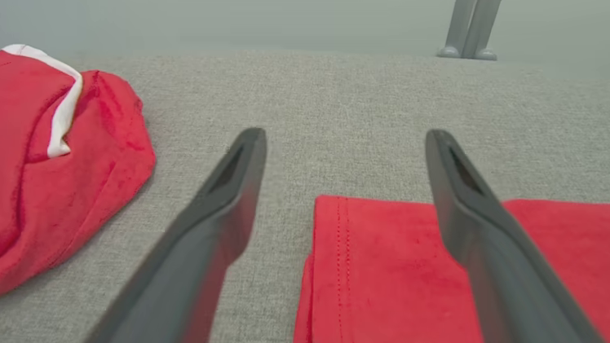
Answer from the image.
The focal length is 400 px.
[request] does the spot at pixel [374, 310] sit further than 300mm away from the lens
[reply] no
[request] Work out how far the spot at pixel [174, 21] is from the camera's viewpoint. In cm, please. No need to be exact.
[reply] ~71cm
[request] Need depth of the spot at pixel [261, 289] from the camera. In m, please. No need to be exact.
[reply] ~0.21m
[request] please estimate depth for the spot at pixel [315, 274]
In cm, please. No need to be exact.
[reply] ~20cm
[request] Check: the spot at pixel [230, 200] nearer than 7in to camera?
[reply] yes
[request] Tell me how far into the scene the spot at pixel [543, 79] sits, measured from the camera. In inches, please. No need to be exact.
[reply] ~14in
